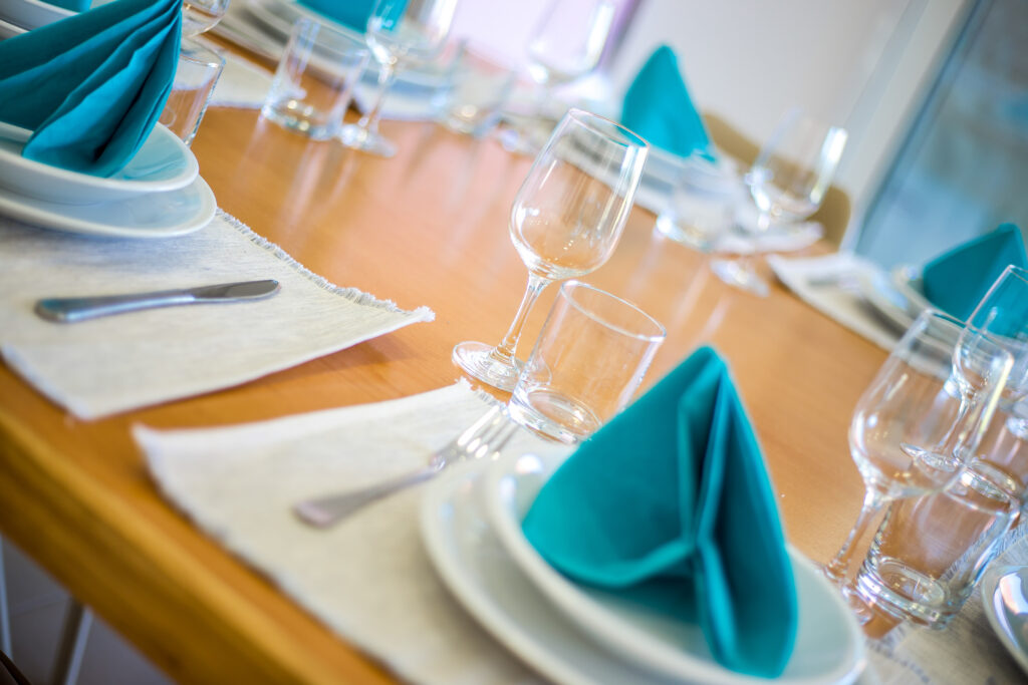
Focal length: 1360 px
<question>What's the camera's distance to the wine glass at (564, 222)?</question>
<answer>88.0 cm</answer>
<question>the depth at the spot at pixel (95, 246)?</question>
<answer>80.6 cm</answer>
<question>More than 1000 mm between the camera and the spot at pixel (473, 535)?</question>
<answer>no</answer>
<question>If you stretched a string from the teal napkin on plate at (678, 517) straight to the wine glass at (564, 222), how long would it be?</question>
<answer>25.4 cm</answer>
